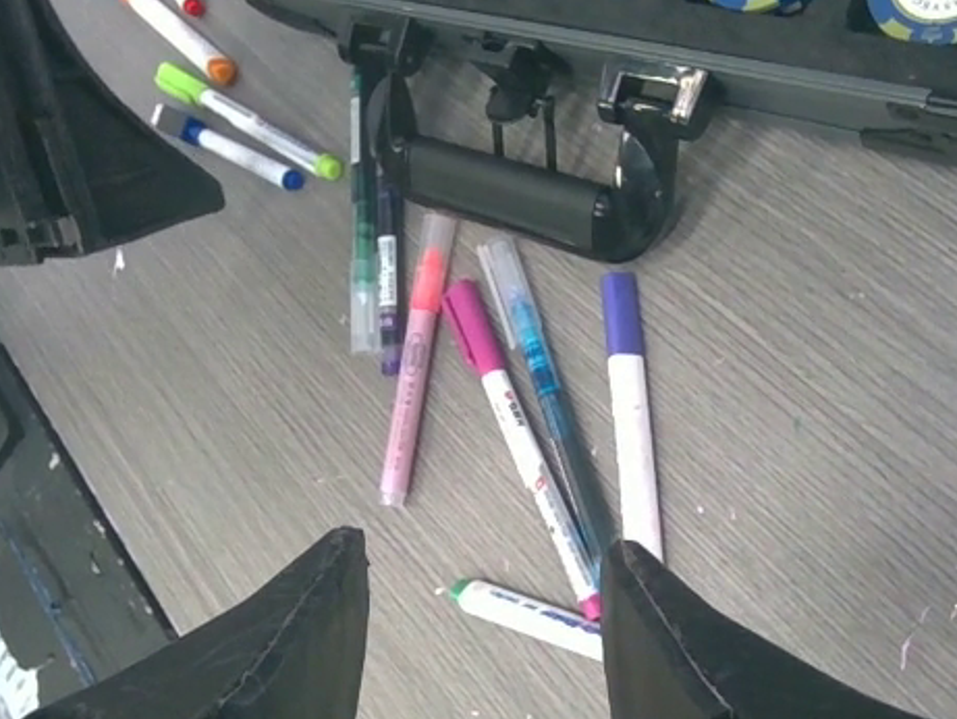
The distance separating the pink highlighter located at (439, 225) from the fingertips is 10 inches.
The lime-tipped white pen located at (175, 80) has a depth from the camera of 18 inches.
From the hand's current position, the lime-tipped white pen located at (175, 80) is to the left.
